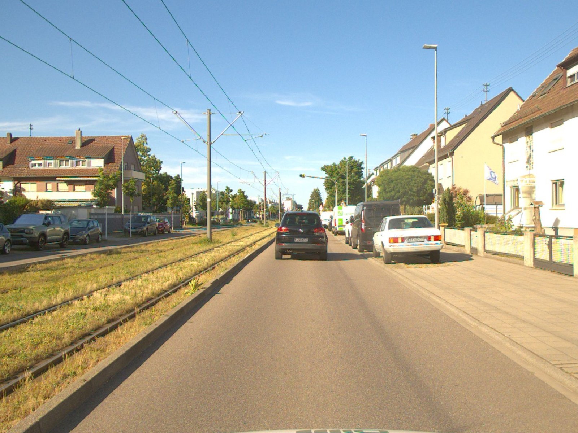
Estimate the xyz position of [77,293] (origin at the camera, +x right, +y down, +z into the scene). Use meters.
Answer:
(-4.15, 1.44, 11.62)

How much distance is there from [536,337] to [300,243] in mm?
12646

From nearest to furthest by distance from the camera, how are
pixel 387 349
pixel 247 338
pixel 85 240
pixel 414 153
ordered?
pixel 387 349, pixel 247 338, pixel 85 240, pixel 414 153

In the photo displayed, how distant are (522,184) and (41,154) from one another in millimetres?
64043

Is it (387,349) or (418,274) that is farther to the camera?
(418,274)

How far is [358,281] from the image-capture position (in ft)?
43.7

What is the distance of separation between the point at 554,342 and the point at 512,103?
4261cm

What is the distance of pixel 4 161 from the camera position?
3009 inches

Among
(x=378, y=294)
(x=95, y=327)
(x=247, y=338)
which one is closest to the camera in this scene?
(x=247, y=338)

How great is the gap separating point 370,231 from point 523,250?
27.9 feet

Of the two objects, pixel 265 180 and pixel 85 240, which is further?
pixel 265 180

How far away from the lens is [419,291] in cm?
1171

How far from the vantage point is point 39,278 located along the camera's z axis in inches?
578

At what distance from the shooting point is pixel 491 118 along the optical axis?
45.5 meters

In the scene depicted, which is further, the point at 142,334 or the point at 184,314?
the point at 184,314

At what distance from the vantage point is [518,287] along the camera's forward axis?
454 inches

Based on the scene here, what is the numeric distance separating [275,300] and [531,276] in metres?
6.51

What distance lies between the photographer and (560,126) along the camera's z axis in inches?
1069

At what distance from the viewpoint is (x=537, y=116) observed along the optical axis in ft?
93.1

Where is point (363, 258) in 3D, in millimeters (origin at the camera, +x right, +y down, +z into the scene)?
(2661, 1453, 20779)

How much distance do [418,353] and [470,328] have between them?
5.77ft

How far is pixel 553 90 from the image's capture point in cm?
3047

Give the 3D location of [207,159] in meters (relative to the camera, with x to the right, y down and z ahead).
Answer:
(-4.48, -3.00, 32.53)
